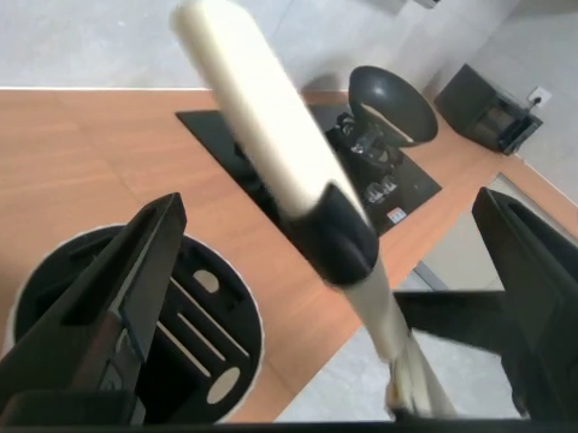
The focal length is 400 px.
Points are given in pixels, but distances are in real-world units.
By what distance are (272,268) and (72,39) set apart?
443mm

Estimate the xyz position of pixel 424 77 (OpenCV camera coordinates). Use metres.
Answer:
(0.531, -0.546, 1.526)

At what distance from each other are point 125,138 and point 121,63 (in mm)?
147

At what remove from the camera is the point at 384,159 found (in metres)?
0.90

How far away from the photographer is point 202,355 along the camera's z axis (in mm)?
214

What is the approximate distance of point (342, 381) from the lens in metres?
1.42

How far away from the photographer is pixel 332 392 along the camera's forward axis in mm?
1364

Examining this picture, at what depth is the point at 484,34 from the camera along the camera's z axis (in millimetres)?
1586

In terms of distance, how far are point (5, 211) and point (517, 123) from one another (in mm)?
1651

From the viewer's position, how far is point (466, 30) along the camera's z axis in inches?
56.61

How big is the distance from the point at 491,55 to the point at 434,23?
0.60 meters

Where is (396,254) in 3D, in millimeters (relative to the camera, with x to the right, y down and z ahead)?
(203, 71, 733)

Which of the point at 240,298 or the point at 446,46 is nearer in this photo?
the point at 240,298

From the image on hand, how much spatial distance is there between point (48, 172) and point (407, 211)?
26.42 inches

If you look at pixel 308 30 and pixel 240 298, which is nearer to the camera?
pixel 240 298

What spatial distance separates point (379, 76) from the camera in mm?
987

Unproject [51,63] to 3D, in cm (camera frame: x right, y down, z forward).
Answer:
(-34.8, -22.5, 58.3)

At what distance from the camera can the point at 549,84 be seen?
1.57 metres

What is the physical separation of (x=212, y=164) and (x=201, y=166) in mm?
24

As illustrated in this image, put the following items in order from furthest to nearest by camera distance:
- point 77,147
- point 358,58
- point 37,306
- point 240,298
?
point 358,58 → point 77,147 → point 240,298 → point 37,306

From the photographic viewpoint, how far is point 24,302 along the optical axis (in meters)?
0.19

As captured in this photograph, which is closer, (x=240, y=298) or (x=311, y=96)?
(x=240, y=298)

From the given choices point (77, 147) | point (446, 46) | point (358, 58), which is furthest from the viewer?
point (446, 46)
